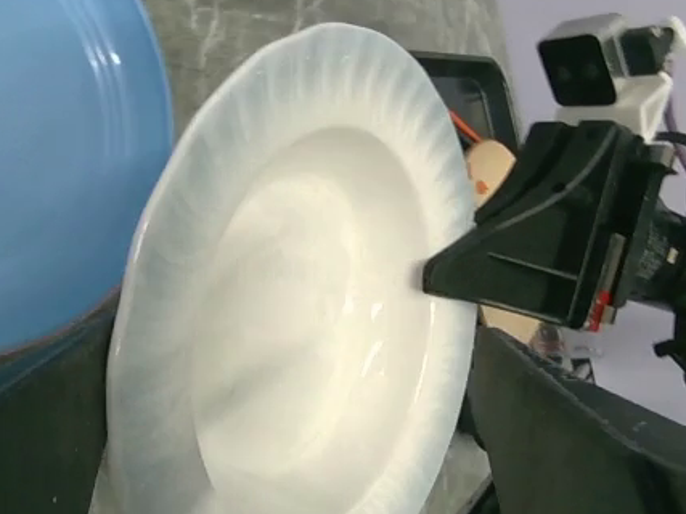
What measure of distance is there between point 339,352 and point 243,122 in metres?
0.128

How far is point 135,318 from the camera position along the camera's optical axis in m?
0.136

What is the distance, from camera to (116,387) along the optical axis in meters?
0.133

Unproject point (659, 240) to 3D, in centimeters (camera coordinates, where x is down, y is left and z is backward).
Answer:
(-0.9, -16.3, -32.7)

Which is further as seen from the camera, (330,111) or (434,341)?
(434,341)

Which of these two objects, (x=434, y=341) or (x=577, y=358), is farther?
(x=577, y=358)

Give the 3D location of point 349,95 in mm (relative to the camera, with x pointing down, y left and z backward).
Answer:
(-52, -2, -202)

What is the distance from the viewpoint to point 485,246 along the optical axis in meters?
0.285

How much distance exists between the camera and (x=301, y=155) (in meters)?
0.208

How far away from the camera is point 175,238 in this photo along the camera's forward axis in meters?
0.145

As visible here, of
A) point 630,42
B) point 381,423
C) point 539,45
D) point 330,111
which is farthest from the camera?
point 539,45

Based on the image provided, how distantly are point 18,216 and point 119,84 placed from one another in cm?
7.9

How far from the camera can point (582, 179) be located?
0.295m

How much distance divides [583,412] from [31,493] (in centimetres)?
8.8

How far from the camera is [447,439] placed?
28.5 cm

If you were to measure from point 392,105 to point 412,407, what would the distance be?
13.0 cm

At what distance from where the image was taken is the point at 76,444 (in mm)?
118

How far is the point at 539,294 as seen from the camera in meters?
0.305

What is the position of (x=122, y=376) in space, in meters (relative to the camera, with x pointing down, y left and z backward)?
(0.026, 0.048, -0.135)

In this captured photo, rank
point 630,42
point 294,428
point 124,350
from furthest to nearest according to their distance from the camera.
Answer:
point 630,42, point 294,428, point 124,350

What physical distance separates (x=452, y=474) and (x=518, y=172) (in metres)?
0.296

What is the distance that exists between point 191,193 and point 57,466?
0.067 metres
